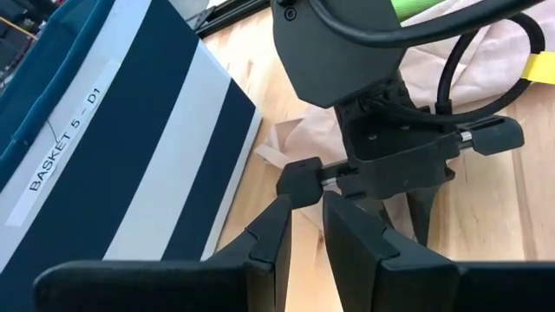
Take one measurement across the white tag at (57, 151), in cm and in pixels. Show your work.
Actual span: about 14.1 cm
Opposite edges: (10, 225), (116, 62)
Span in the image = sqrt((116 - 10)^2 + (225 - 62)^2) = 194 px
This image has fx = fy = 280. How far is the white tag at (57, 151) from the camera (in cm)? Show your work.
Depth = focal length * actual span / span in the image = 280 * 14.1 / 194 = 20.4 cm
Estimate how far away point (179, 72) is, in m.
0.289
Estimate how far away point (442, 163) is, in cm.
16.0
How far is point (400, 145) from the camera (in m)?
0.163
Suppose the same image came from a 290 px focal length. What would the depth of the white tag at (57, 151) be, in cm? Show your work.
Depth = focal length * actual span / span in the image = 290 * 14.1 / 194 = 21.1 cm
